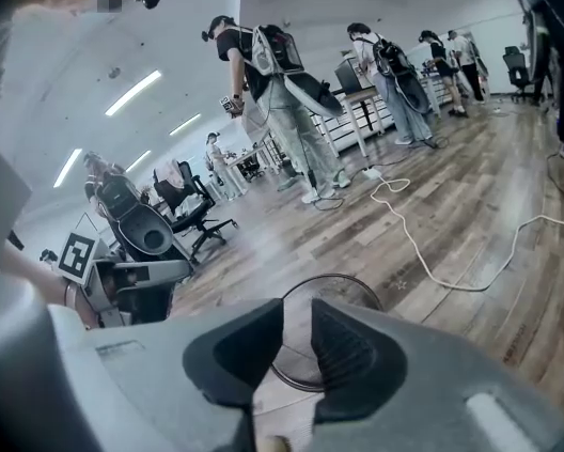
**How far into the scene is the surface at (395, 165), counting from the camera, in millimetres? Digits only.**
1168

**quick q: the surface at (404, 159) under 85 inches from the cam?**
Yes

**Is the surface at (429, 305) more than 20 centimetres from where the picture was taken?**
Yes

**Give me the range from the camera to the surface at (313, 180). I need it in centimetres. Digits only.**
126.0

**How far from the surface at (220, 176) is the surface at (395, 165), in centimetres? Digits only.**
354.4

